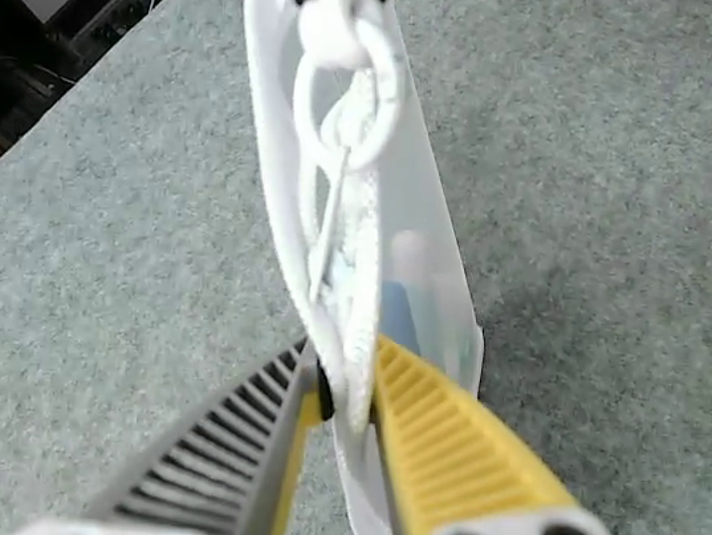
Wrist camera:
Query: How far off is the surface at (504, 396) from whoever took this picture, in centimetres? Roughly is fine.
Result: 30
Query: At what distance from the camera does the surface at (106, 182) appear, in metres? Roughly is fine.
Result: 0.42
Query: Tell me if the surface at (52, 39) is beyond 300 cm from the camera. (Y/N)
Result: N
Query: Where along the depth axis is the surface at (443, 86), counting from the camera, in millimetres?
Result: 387
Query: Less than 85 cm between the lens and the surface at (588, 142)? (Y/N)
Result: Y
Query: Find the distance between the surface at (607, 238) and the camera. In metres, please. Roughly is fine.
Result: 0.32
